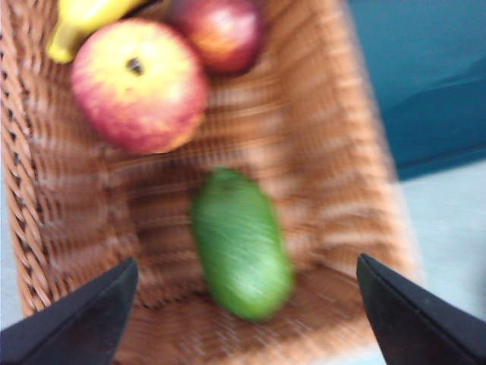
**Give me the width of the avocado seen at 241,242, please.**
48 millimeters

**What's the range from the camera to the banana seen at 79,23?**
201 millimeters or so.

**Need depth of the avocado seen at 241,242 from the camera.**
Roughly 182 millimeters.

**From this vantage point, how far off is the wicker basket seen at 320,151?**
229 millimeters or so.

